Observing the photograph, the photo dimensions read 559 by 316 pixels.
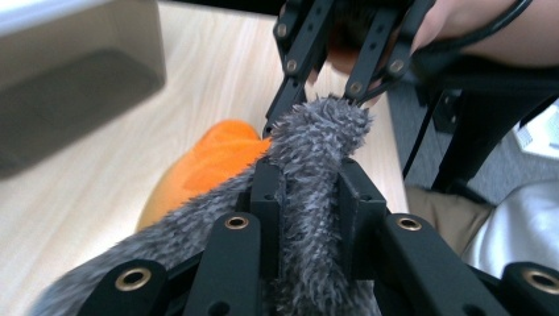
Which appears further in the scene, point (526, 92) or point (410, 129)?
point (410, 129)

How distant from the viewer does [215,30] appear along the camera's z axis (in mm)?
418

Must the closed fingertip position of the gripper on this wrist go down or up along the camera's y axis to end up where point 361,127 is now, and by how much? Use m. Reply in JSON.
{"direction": "up", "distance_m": 0.020}

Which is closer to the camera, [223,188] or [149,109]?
[223,188]

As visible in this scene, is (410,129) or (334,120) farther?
(410,129)

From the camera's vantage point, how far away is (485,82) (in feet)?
1.066

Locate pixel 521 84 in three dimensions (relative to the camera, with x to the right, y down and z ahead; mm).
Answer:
(284, -86, 333)

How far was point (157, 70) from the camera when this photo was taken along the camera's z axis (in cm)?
33.4

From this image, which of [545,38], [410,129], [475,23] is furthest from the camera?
[410,129]

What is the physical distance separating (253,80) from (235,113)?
63 millimetres

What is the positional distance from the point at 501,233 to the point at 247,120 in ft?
1.025

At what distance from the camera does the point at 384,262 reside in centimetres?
7.1

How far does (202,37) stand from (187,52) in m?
0.040

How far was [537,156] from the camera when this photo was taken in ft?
4.059

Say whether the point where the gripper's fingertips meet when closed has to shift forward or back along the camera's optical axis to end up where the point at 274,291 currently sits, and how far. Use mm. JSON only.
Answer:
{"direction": "back", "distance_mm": 34}

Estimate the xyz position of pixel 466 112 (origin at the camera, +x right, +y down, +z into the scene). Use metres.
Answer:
(0.279, -0.068, 0.425)

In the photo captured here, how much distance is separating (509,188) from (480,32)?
3.794 ft

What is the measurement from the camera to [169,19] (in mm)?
425

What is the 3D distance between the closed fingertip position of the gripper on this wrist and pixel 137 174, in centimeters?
20.1

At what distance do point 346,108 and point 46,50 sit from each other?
0.389 m

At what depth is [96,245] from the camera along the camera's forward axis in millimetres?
218

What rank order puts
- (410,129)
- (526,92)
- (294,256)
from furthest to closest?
(410,129) → (526,92) → (294,256)

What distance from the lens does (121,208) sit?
0.780 feet

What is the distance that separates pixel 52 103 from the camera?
0.981 ft

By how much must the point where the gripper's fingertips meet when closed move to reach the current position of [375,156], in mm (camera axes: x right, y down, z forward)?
(91, -10, 188)

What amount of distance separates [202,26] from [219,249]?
0.431 m

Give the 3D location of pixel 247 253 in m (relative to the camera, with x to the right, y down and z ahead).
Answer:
(-0.007, 0.020, 0.059)
